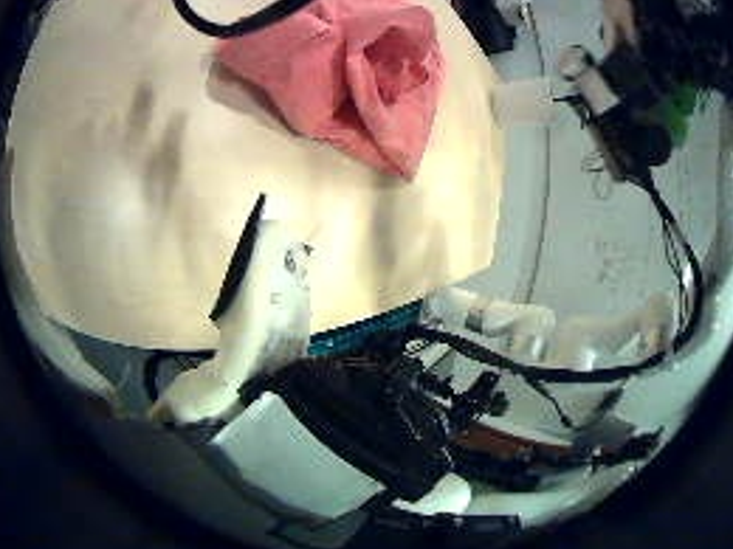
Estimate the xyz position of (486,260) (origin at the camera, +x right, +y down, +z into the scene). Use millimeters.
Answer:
(441, -23, 750)

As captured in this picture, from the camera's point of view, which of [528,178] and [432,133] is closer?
[432,133]

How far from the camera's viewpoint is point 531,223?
97.8 centimetres

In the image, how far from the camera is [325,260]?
11.28 inches

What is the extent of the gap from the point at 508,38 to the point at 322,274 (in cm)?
169.5

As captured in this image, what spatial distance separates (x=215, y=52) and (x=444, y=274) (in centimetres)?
58.3

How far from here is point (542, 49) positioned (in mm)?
516

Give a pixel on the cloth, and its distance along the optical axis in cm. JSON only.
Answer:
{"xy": [350, 68], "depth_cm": 9.9}

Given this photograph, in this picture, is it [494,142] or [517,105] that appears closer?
[517,105]

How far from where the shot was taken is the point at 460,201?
48.1 cm

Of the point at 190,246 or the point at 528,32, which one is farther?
the point at 528,32

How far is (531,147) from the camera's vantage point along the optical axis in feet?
2.741

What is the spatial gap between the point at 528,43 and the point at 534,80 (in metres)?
0.997

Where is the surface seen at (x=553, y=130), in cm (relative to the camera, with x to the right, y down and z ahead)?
(104.5, -65.3, 71.2)

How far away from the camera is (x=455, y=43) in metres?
0.276

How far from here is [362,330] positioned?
1.523 feet

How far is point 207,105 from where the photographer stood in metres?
0.126

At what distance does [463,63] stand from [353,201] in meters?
0.497
